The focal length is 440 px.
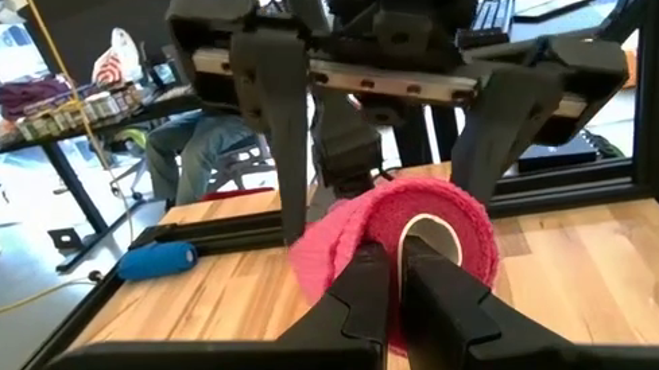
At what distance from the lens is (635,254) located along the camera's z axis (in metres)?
0.435

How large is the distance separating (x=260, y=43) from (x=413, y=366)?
13.0 centimetres

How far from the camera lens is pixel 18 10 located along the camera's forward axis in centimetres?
344.0

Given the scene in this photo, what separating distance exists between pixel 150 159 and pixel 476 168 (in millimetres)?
2956

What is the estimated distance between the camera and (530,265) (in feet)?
1.527

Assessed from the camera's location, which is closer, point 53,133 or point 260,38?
point 260,38

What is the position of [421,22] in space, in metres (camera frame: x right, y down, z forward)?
(0.037, -0.065, 0.171)

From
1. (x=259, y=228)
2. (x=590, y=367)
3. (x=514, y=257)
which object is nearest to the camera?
(x=590, y=367)

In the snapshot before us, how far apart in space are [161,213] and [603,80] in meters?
3.246

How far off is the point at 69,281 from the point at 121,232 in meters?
0.525

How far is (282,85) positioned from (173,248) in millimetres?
544

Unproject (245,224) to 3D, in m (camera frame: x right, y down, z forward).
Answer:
(-0.133, 0.063, 0.705)

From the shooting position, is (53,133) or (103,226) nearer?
(53,133)

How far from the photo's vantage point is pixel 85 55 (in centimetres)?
339.4

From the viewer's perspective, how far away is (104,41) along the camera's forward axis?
10.947 ft

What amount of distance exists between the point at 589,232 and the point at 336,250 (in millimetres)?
481

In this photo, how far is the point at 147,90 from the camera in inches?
94.05

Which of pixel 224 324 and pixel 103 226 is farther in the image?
pixel 103 226

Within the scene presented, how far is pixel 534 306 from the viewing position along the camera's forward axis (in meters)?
0.416

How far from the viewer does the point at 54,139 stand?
222.7 centimetres

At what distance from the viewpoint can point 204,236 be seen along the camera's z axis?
2.337 feet

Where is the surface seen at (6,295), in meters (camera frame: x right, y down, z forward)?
(-1.943, 0.665, 2.658)

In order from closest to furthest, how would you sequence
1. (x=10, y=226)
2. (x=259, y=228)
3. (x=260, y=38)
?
(x=260, y=38), (x=259, y=228), (x=10, y=226)
